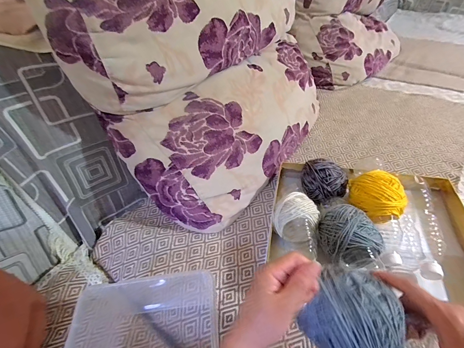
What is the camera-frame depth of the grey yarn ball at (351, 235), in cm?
44.7
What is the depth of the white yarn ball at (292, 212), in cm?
48.7
